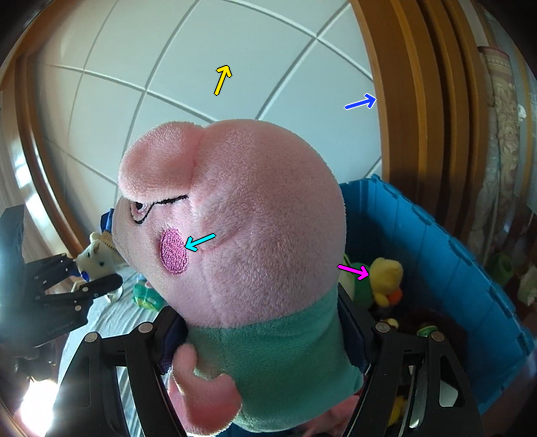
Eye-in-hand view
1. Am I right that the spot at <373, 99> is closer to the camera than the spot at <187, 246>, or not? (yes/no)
No.
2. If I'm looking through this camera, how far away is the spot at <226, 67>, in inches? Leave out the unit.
19.4
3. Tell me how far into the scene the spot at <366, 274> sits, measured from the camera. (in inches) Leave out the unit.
16.9
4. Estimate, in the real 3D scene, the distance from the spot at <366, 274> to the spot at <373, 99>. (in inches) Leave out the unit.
21.7
